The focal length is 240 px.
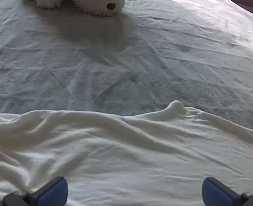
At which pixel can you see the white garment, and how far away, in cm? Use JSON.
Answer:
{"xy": [138, 154], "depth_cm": 22.7}

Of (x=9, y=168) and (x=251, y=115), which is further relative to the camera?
(x=251, y=115)

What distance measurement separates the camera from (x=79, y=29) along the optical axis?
16.65 inches

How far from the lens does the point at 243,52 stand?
0.494 m

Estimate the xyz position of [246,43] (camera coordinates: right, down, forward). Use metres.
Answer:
(0.302, -0.156, 0.550)

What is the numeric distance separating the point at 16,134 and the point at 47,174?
53mm

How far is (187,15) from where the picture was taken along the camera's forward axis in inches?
23.74

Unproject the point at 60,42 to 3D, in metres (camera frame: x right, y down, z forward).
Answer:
(-0.108, -0.099, 0.376)

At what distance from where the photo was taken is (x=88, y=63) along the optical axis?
0.341 m

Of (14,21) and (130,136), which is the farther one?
(14,21)

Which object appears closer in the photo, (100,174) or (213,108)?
(100,174)

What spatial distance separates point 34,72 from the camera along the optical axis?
30.7 cm

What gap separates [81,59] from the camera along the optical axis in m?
0.345

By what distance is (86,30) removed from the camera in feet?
1.394

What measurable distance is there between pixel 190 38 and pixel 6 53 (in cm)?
35.4

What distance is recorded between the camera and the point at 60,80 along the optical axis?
0.996 feet

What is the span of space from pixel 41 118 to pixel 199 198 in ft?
0.561

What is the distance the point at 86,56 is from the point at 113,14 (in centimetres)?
19.5
